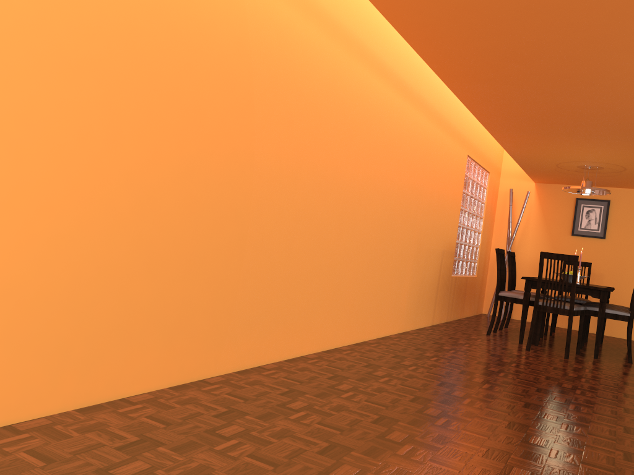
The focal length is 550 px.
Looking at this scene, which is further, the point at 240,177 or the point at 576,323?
the point at 576,323

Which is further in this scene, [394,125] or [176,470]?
[394,125]

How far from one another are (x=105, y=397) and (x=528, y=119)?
10.9ft

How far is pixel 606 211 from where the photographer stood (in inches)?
252

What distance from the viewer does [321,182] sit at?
3.04 m

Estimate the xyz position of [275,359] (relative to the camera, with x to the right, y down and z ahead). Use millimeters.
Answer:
(-216, 628, 2835)

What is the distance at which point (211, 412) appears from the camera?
6.40 ft

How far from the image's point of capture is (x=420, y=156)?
436cm

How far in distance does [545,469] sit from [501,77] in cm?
215

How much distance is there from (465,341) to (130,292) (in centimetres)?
316

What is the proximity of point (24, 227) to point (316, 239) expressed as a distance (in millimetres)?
1710

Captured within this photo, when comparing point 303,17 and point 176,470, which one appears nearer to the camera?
point 176,470

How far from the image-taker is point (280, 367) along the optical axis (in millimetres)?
2752

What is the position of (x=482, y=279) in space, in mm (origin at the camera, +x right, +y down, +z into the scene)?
(2051, 525, 6799)

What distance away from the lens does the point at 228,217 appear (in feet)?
7.79

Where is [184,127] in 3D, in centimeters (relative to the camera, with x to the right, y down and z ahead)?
(-50, -42, 209)

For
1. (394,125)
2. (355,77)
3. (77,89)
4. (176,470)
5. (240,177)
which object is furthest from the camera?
(394,125)

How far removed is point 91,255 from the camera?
1.79 meters

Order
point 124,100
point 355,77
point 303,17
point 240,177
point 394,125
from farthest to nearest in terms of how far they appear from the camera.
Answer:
point 394,125 → point 355,77 → point 303,17 → point 240,177 → point 124,100

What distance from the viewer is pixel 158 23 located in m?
1.92

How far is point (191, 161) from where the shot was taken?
214 cm

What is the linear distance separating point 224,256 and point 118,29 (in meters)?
1.00

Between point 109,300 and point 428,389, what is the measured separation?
1.60 metres
